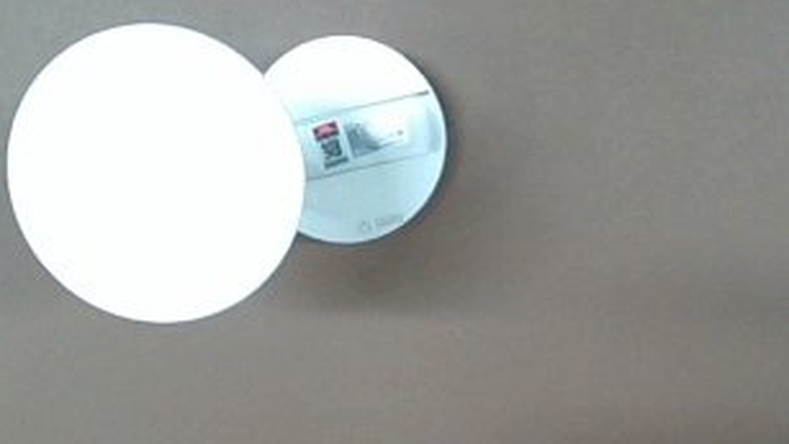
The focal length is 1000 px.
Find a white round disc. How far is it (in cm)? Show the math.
Position in the image: (152, 145)
Endpoints: (88, 40), (222, 308)
Apparent size = sqrt((222 - 88)^2 + (308 - 40)^2) = 300 px
Real size: about 11.6 cm
Distance = focal length * real size / apparent size = 1000 * 11.6 / 300 = 38.7 cm
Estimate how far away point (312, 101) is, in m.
0.57
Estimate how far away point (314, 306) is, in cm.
63.2
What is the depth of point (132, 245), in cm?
40.1
